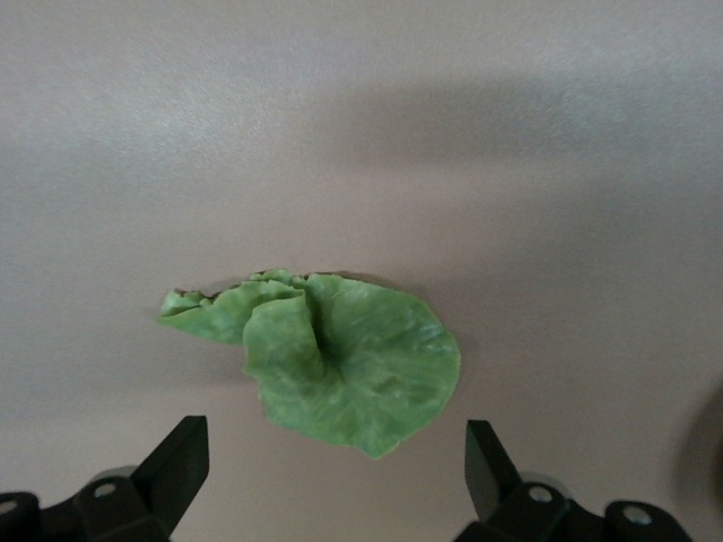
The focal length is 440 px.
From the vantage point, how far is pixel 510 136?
0.195 m

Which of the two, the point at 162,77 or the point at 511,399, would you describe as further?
the point at 511,399

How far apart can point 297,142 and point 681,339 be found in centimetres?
22.2

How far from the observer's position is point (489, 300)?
221 millimetres

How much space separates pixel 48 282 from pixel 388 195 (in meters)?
0.170

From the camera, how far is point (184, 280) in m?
0.214

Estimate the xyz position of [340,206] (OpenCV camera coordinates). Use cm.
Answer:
(-1.1, -3.2, 20.3)

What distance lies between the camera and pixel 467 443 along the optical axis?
14.6cm

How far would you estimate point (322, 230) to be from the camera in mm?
207

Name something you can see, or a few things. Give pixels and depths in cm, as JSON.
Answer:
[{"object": "lettuce", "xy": [339, 361], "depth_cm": 22.4}]

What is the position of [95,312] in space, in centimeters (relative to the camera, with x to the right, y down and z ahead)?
(-13.5, 1.8, 21.7)

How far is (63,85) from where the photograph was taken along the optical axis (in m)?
0.183

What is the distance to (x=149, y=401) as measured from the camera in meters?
0.235

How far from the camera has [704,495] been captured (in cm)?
26.7

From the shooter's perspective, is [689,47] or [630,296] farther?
[630,296]

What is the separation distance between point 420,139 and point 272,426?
0.170 metres

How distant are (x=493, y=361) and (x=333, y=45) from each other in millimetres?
171

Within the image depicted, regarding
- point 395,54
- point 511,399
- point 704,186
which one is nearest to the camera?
point 395,54
